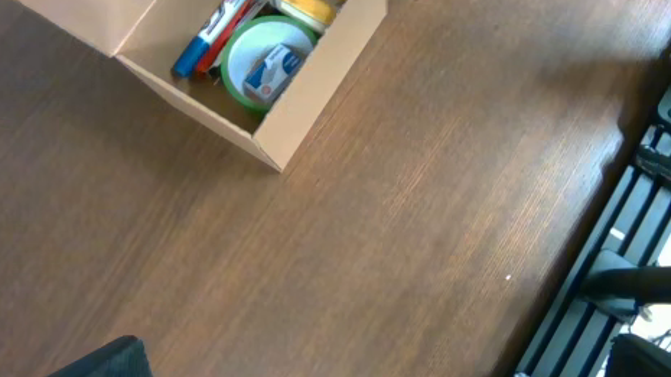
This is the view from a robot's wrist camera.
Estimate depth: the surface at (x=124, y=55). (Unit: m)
0.387 m
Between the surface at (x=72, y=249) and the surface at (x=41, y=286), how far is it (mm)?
43 mm
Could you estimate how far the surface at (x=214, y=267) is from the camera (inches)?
17.3 in
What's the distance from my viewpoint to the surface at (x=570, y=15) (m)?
0.448 m
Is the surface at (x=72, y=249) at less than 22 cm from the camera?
no
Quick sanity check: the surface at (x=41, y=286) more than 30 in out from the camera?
no
